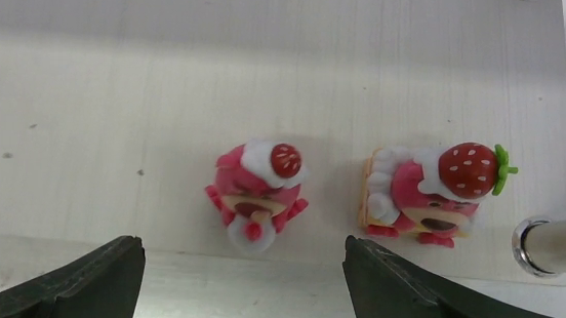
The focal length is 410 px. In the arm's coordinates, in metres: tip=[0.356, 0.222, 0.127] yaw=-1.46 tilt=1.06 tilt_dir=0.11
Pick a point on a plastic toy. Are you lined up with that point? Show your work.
Plastic toy: pixel (259, 176)
Where the gripper would land if it went straight down: (238, 233)
Gap right in the image: about 0.008 m
Gap up in the image: about 0.020 m
Image right, in the arm's axes = (cos(yaw), sin(yaw)) = (cos(-1.46), sin(-1.46)) = (0.111, -0.994)
Image up, in the arm's axes = (-sin(yaw), cos(yaw)) = (0.994, 0.111)
Move = gap right * image right + gap up * image up = 0.008 * (0.111, -0.994) + 0.020 * (0.994, 0.111) = (0.021, -0.006) m
New position = tip + move = (0.356, 0.222) + (0.021, -0.006) = (0.377, 0.216) m
Distance to move = sqrt(0.021^2 + (-0.006)^2) = 0.022 m
Lined up (within 0.02 m)? 0.022 >= 0.02, so no
